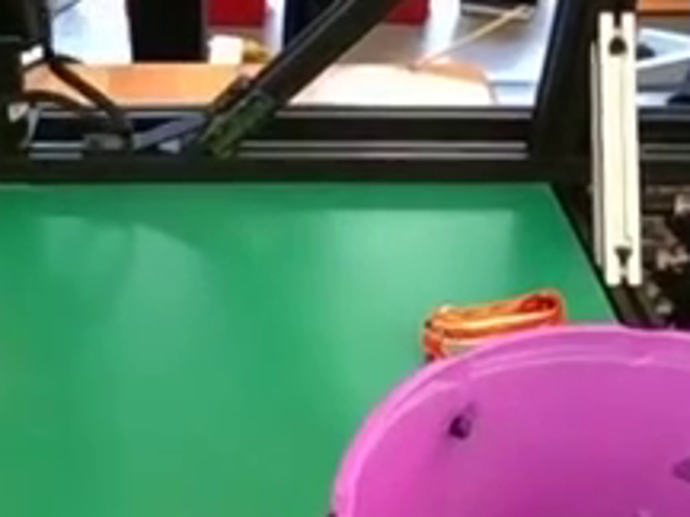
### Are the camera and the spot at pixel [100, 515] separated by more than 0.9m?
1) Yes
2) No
2) No

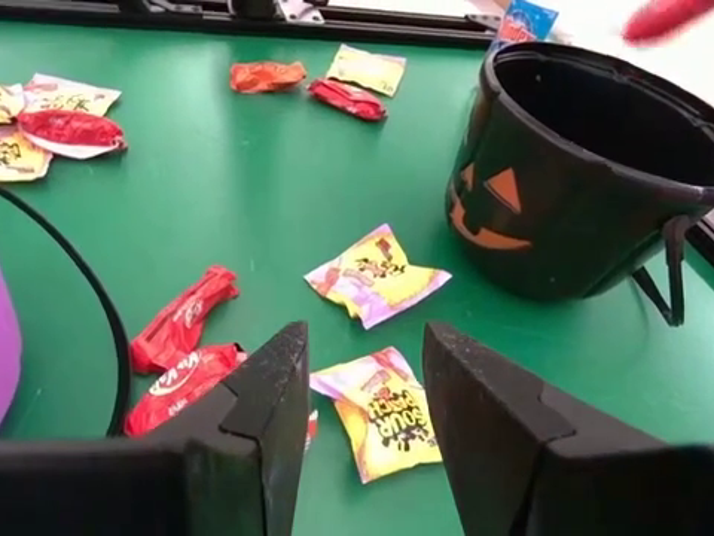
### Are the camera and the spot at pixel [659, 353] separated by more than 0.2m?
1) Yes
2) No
1) Yes

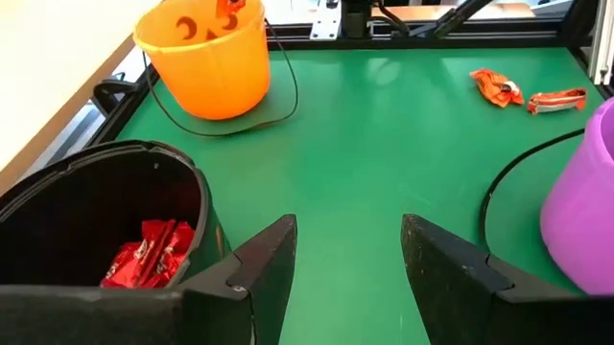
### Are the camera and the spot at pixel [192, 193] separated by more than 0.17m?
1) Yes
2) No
1) Yes

